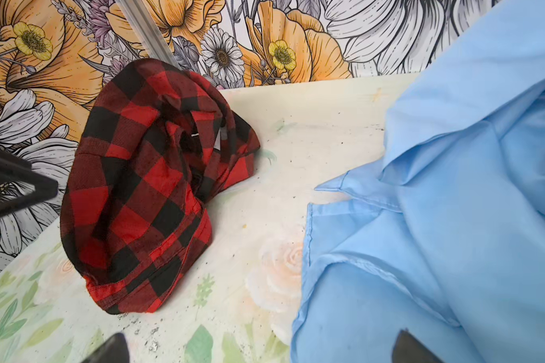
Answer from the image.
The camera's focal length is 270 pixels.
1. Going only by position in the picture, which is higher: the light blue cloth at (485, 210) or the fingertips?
the light blue cloth at (485, 210)
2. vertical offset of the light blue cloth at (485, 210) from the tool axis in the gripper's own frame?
up: 0.8 centimeters
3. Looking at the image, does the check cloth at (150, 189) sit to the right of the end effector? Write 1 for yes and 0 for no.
0
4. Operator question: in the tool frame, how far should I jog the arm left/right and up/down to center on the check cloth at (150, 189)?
left: 13.9 centimeters, down: 6.7 centimeters
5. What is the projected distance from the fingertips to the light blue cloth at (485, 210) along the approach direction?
7.2 centimeters
